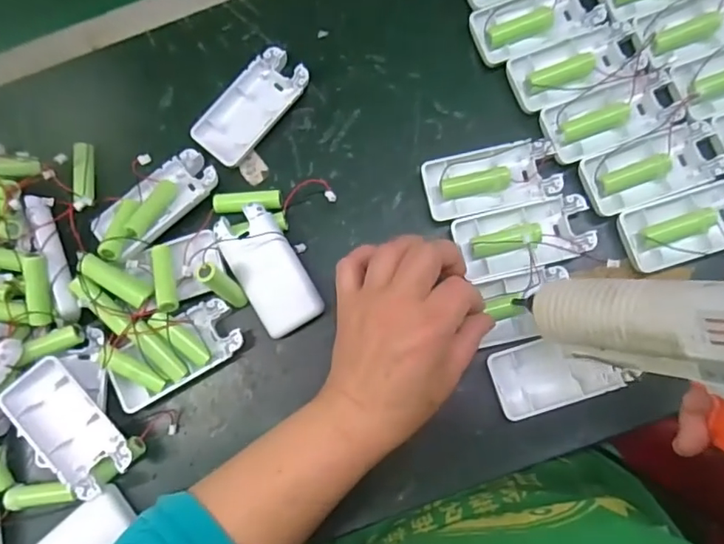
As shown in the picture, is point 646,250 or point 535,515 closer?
point 535,515

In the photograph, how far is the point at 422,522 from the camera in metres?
0.335

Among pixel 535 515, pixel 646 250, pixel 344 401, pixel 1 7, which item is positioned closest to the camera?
pixel 535 515

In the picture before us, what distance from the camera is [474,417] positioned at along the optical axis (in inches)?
14.44

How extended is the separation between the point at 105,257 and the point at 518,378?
0.298m

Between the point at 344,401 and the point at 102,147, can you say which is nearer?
the point at 344,401

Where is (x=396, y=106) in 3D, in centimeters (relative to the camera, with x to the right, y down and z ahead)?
(2.6, -12.7, 41.3)

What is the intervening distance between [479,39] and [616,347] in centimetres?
25.1

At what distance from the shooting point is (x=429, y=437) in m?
0.366

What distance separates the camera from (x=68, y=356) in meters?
0.391

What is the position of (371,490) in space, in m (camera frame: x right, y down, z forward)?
(0.007, 0.145, 0.356)

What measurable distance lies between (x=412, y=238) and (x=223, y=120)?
188 mm

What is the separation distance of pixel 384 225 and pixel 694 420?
0.741 ft

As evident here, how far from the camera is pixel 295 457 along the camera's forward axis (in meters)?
0.311

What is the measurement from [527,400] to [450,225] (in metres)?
0.132

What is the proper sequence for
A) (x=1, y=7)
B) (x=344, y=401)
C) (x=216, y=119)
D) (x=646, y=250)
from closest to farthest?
(x=344, y=401), (x=646, y=250), (x=216, y=119), (x=1, y=7)

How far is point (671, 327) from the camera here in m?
0.262

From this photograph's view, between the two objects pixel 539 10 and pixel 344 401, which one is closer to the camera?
pixel 344 401

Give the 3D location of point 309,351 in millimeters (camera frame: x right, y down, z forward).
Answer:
(-37, 57, 383)

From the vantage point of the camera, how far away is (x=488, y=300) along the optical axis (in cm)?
37.2

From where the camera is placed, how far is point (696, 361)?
10.43 inches

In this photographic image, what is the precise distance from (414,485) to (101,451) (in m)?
0.215

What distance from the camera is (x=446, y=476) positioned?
1.207ft
